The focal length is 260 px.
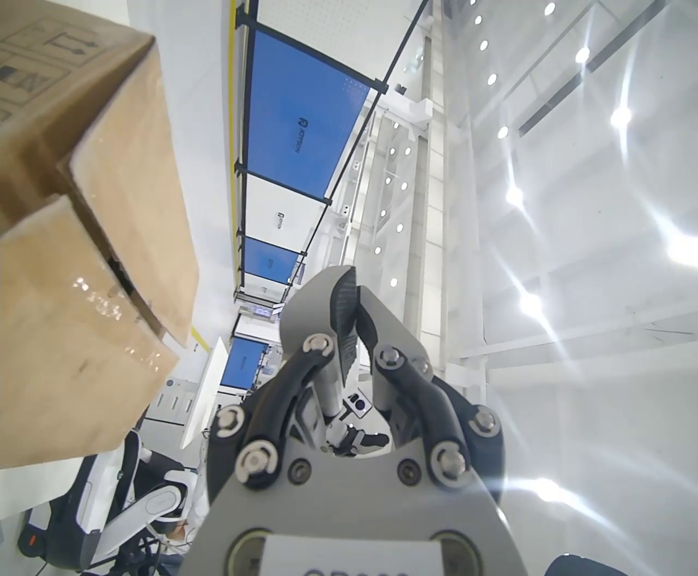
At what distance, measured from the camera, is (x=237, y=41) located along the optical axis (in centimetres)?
179.1

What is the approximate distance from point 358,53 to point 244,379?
7677mm

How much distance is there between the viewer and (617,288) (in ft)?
17.715

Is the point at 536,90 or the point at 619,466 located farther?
the point at 536,90

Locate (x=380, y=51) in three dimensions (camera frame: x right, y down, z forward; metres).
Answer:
(0.166, -1.684, 1.775)

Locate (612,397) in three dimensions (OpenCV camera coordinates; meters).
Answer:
(5.211, 2.240, 4.907)

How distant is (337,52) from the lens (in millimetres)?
1810

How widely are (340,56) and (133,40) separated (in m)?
2.304

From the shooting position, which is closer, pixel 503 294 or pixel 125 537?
pixel 125 537

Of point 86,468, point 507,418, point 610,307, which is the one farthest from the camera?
point 507,418

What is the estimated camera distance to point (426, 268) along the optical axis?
9.074 meters

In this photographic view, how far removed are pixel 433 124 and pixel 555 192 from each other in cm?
552.8

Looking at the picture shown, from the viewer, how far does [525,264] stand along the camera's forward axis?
24.475 feet

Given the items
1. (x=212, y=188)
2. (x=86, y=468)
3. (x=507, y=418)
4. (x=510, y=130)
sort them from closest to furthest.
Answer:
(x=86, y=468)
(x=212, y=188)
(x=507, y=418)
(x=510, y=130)

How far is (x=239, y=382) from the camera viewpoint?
7215 mm

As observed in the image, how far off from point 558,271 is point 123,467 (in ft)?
28.122

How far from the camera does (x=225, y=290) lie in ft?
14.882

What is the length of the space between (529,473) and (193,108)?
8.692 m

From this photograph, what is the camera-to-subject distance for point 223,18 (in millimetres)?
1498

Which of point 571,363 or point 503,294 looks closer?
point 571,363

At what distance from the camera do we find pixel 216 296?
4.025 metres

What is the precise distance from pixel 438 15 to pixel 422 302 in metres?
12.441

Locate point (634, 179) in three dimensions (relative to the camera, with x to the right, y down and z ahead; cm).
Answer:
(630.8, -245.6, 534.8)
